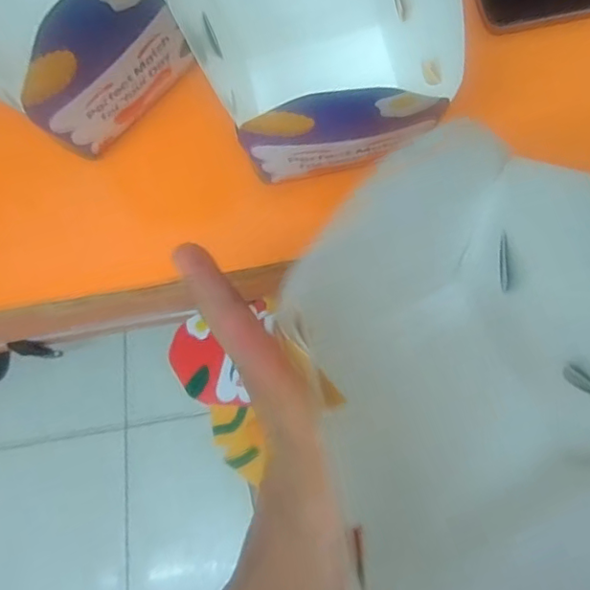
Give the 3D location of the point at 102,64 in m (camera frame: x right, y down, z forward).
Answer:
(-0.093, -0.115, 0.276)

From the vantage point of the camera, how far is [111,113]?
1.024 feet

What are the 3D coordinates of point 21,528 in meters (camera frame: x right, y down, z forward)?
(-0.491, 0.415, 1.192)

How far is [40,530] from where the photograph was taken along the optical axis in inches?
47.12

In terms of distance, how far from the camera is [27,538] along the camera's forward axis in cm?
118.9

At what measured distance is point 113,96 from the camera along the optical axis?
30.0cm

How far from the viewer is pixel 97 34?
259 millimetres

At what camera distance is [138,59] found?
29.5 centimetres

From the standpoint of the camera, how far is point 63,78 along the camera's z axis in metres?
0.262

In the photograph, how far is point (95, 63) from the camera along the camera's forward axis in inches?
10.69

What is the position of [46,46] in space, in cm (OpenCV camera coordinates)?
(-10.5, -10.8, 24.3)

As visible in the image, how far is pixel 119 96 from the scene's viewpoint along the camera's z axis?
12.02 inches
